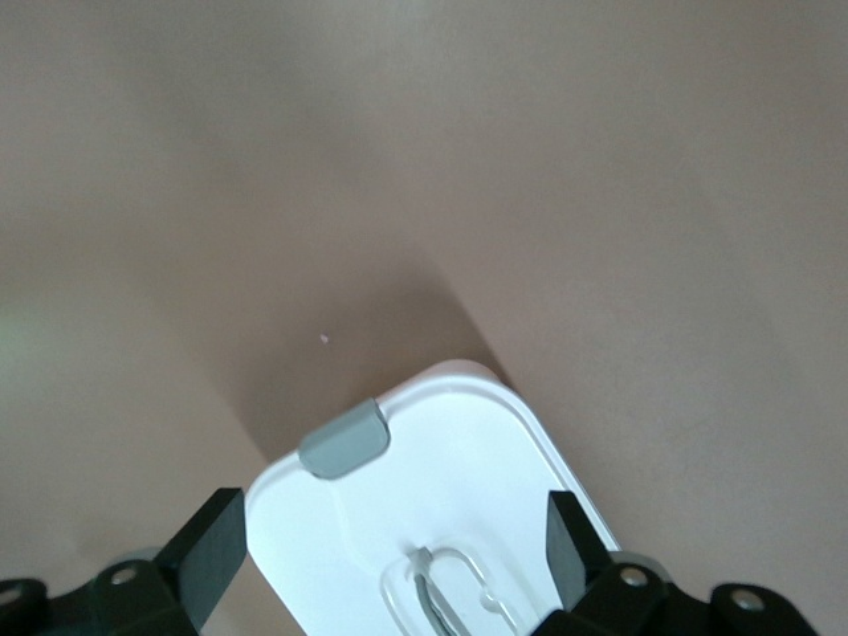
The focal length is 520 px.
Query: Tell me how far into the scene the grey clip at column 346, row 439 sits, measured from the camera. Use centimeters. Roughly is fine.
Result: 34 cm
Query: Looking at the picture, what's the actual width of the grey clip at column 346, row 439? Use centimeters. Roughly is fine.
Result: 4 cm
